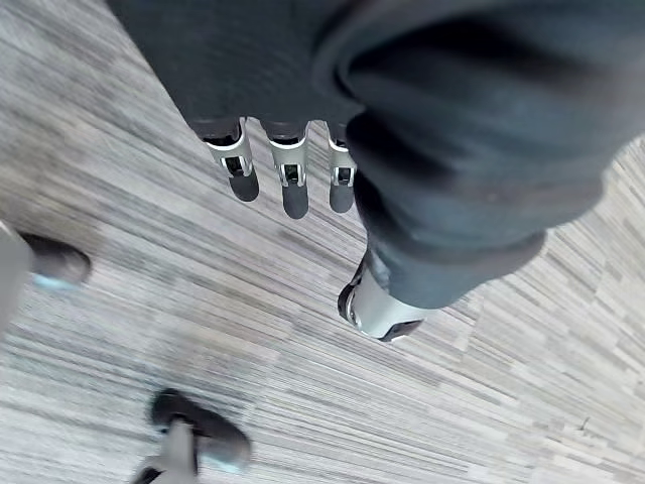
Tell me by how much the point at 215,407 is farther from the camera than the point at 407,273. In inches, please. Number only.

17.8

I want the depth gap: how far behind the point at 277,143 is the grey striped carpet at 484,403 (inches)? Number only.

25.4

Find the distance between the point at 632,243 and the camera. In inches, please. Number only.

39.9

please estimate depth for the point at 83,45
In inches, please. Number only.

17.1

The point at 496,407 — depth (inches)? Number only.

32.2

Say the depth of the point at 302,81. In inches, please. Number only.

3.0

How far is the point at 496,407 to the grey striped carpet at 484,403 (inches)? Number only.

1.9

